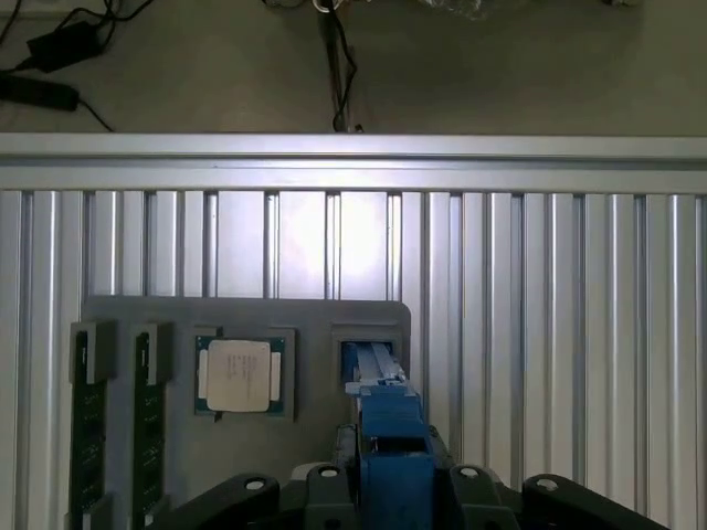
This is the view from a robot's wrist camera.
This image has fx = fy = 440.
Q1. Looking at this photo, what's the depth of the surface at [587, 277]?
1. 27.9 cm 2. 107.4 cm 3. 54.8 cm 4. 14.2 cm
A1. 1

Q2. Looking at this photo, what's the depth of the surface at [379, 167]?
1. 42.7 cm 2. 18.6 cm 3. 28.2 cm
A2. 3

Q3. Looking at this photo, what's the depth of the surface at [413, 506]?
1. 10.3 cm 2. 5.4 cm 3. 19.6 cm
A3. 1

